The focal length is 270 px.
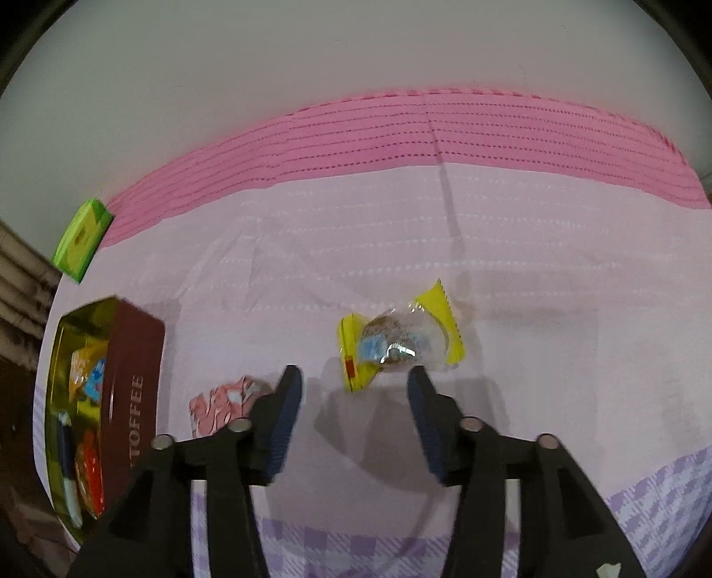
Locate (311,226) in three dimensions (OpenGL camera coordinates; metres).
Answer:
(-0.030, 0.055, -0.190)

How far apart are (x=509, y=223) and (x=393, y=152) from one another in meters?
0.114

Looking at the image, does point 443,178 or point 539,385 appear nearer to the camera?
point 539,385

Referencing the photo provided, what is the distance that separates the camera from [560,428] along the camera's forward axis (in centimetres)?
10.2

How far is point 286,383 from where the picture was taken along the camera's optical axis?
0.097 metres

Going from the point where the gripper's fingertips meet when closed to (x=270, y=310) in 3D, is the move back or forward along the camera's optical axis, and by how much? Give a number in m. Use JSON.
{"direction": "forward", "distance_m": 0.040}

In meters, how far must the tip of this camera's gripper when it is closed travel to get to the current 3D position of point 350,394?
0.014

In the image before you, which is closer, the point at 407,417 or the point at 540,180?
the point at 407,417

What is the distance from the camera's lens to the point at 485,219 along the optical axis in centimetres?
16.2

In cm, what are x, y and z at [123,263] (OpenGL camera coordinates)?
(-28.5, 4.8, -24.9)

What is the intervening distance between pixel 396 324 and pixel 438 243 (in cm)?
6.5

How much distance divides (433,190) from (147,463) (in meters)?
0.214

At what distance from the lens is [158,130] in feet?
0.879

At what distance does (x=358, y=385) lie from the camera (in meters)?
0.136

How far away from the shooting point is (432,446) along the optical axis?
0.244ft

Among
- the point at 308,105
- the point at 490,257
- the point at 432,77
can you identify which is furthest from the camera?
the point at 308,105

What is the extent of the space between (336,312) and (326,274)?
27 mm

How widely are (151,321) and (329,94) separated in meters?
0.305

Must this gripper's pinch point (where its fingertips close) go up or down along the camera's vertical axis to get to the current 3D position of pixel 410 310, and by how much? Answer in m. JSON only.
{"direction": "up", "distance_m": 0.033}

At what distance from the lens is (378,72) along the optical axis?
0.230m

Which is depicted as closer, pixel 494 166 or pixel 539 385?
pixel 539 385

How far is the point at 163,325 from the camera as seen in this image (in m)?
0.187

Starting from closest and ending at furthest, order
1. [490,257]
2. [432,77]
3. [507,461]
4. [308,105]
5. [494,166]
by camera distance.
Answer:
[507,461]
[490,257]
[494,166]
[432,77]
[308,105]

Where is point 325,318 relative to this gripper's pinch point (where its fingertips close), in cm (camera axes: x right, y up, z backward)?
(-1.7, 2.8, -2.9)

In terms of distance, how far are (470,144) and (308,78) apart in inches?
7.91

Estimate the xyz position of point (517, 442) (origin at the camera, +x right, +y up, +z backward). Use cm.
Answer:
(5.1, -4.3, -6.6)

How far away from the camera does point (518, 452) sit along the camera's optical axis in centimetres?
6.2
